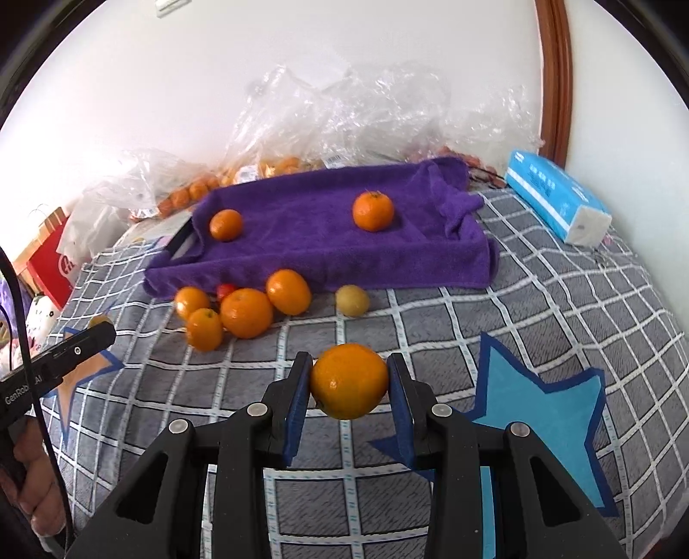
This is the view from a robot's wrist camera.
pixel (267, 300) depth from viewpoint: 191 millimetres
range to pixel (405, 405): 81 millimetres
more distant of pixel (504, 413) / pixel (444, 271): Pixel (444, 271)
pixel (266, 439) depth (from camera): 68 millimetres
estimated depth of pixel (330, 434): 130 millimetres
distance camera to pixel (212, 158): 465 millimetres
